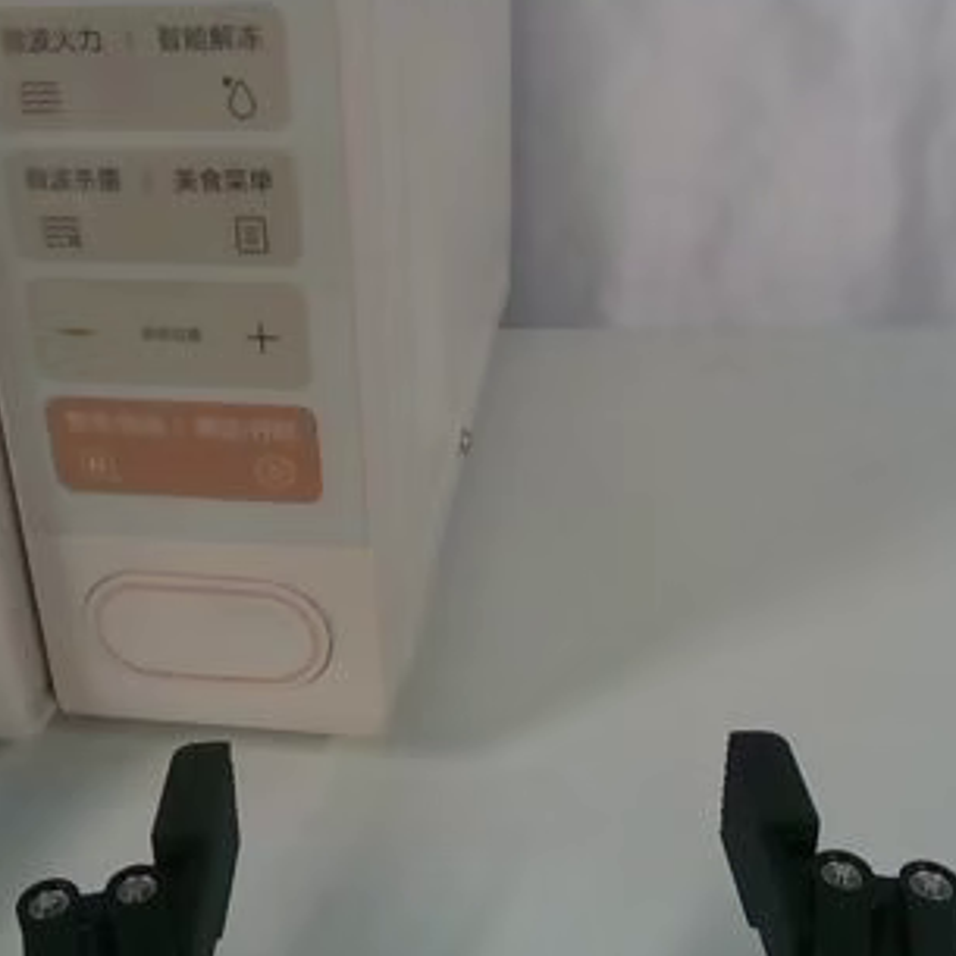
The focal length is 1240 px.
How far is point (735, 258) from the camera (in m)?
0.590
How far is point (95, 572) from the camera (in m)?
0.275
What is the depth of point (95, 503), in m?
0.267
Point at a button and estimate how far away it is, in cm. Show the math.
Pixel: (211, 628)
Edges: (90, 621), (331, 636)
Size in the image = √((331 - 90)² + (636 - 621)²) = 241 px
Physical size ≈ 5.6 cm
Distance = focal length · physical size / size in the image = 1240 · 5.6 / 241 = 28.8 cm
